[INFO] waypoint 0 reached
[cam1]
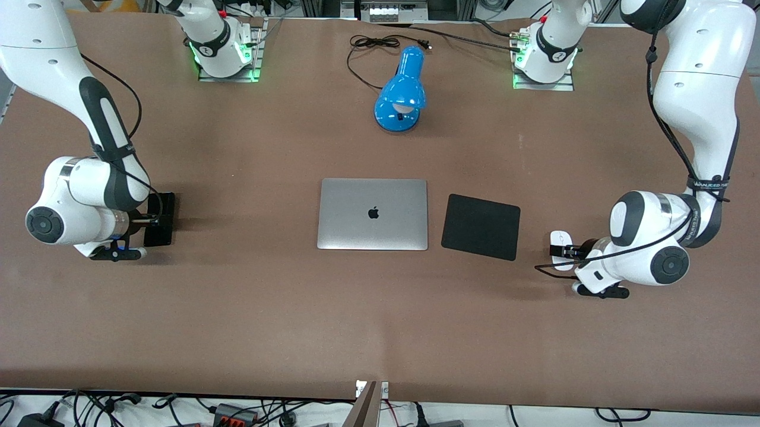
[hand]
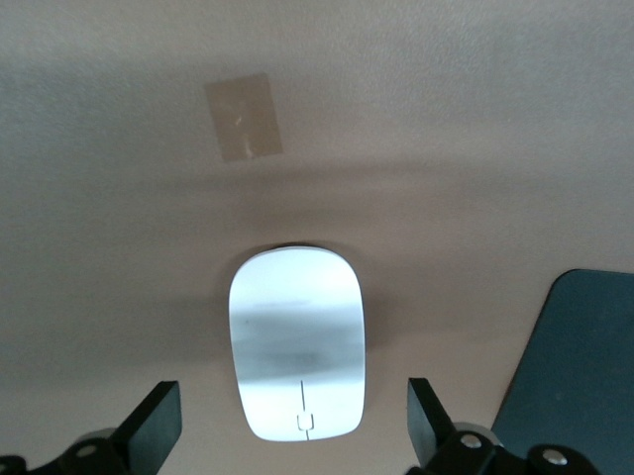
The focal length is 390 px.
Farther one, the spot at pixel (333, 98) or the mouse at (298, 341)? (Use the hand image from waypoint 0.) The mouse at (298, 341), by depth.
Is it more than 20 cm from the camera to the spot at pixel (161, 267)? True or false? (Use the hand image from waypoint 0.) False
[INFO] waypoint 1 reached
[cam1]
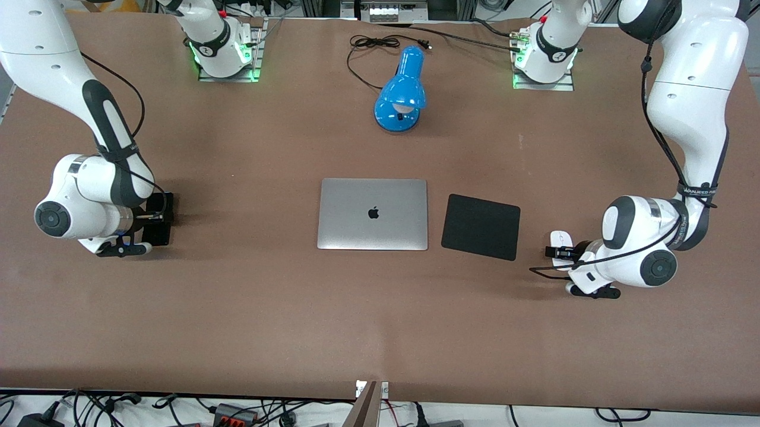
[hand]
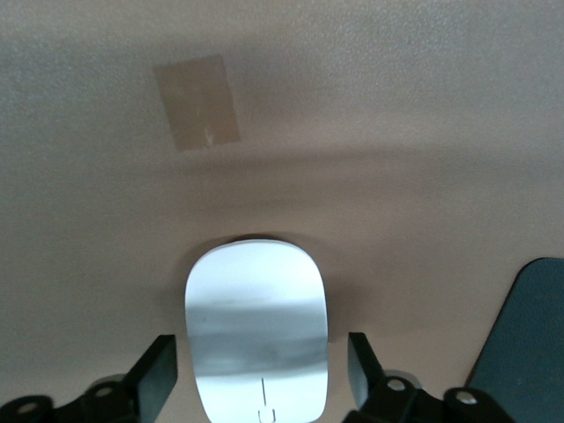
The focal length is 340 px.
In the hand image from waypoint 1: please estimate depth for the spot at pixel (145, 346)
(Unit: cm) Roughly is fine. 16 cm or so.
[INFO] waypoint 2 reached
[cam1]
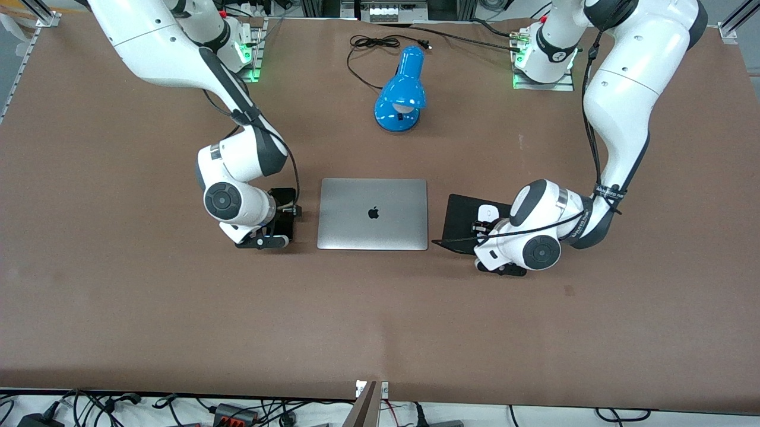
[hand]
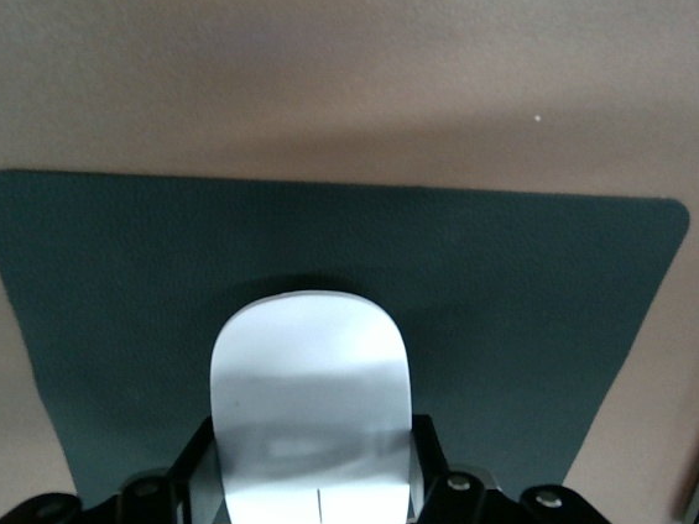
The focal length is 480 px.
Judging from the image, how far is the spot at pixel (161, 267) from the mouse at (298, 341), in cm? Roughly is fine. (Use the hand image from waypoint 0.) The distance is about 7 cm.
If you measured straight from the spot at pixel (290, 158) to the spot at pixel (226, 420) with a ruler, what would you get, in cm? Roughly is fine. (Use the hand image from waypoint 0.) That's roughly 15 cm.
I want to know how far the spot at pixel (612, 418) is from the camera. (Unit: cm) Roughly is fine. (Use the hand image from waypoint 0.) About 23 cm from the camera.
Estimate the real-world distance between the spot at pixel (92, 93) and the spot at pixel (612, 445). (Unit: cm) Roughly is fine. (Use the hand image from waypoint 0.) Straight line: 33 cm.
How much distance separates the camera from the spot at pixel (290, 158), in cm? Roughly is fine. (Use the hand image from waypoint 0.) Looks like 15 cm.
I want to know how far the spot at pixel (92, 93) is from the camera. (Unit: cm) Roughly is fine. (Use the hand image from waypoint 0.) Its depth is about 14 cm.
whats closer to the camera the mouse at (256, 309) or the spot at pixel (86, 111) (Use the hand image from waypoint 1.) That's the spot at pixel (86, 111).
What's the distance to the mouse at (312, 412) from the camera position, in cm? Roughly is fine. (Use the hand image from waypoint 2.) Depth: 14 cm.
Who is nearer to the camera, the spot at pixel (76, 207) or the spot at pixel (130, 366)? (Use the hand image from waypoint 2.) The closer one is the spot at pixel (76, 207).
